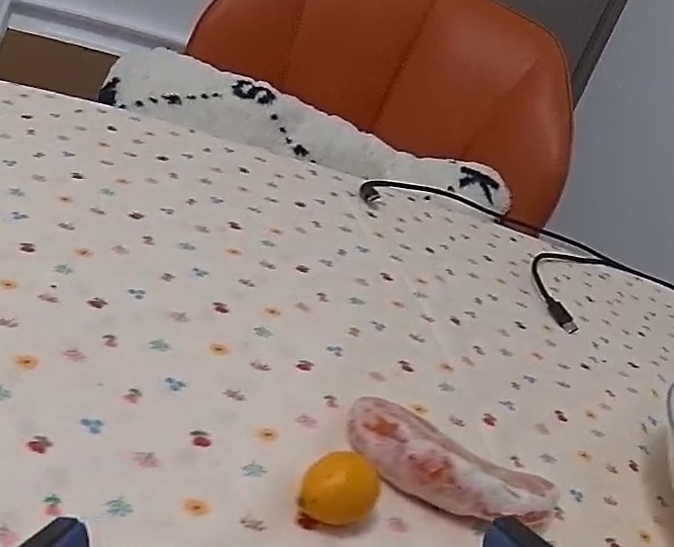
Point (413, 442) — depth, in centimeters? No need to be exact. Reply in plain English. The estimated depth of point (413, 442) from the camera is 26 cm.
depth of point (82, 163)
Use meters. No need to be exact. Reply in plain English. The depth of point (82, 163) is 0.40 m.
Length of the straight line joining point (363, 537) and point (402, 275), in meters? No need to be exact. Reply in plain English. In the real scene, point (363, 537) and point (402, 275) are separated by 0.21 m, point to point.
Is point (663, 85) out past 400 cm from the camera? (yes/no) No.
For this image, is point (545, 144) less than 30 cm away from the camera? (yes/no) No.
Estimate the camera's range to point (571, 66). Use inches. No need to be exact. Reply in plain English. Measured from the camera, point (571, 66) is 71 in away.
